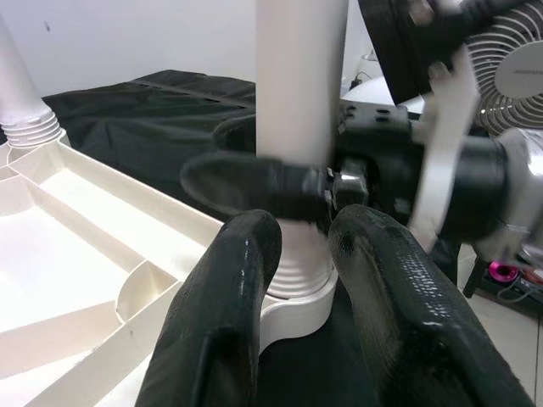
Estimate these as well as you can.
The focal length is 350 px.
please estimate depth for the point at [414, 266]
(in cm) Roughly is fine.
I'd estimate 6 centimeters.
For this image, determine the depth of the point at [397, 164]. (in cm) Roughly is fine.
About 13 centimeters.
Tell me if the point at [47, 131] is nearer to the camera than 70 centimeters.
Yes.
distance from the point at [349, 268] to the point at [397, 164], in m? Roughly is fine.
That's roughly 0.06 meters.
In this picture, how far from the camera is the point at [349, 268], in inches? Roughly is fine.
Its depth is about 3 inches.
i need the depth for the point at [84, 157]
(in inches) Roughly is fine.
It's 12 inches away.
